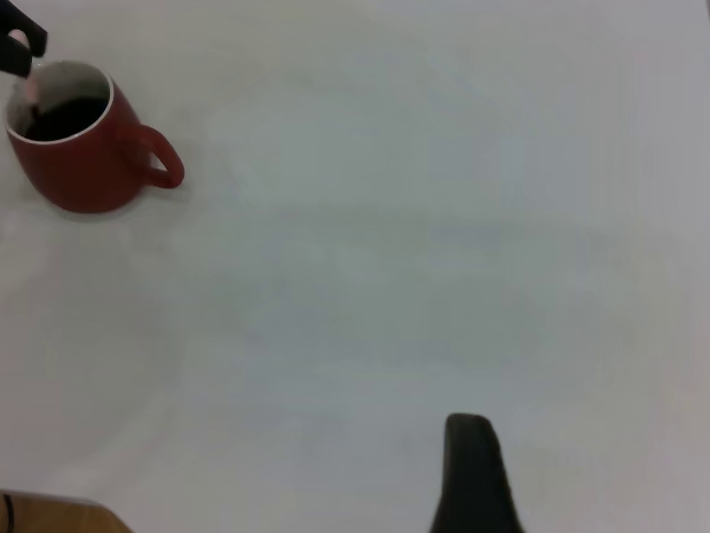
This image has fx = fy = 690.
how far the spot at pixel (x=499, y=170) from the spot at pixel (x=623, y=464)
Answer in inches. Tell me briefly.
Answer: Between the spot at pixel (x=499, y=170) and the spot at pixel (x=623, y=464), the distance is 10.0 in.
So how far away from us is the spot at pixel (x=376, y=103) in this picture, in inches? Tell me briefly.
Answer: From where the picture was taken, the spot at pixel (x=376, y=103) is about 24.8 in away.
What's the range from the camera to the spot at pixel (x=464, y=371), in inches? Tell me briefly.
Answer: The camera is separated from the spot at pixel (x=464, y=371) by 19.8 in.
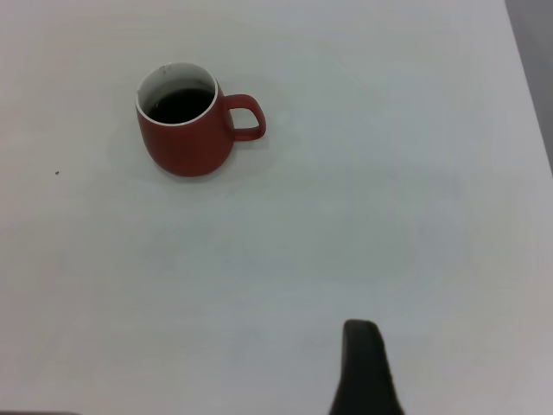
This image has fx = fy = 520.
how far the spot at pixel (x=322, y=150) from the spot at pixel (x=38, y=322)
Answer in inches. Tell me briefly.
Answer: Between the spot at pixel (x=322, y=150) and the spot at pixel (x=38, y=322), the distance is 13.1 in.
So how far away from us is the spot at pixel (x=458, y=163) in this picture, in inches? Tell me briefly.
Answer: From where the picture was taken, the spot at pixel (x=458, y=163) is about 22.4 in away.
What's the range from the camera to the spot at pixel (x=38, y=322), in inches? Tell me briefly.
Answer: The camera is separated from the spot at pixel (x=38, y=322) by 19.3 in.
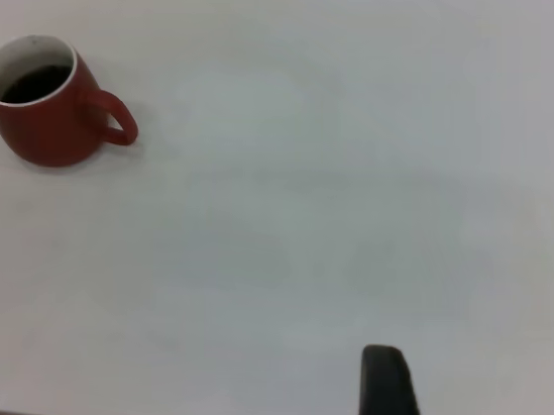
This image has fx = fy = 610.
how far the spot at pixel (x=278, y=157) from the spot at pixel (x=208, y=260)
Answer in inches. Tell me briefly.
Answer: Between the spot at pixel (x=278, y=157) and the spot at pixel (x=208, y=260), the distance is 4.8 in.
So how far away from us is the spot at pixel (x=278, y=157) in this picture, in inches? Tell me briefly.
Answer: From where the picture was taken, the spot at pixel (x=278, y=157) is about 22.7 in away.
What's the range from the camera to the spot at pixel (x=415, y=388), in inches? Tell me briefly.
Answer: The camera is separated from the spot at pixel (x=415, y=388) by 18.4 in.
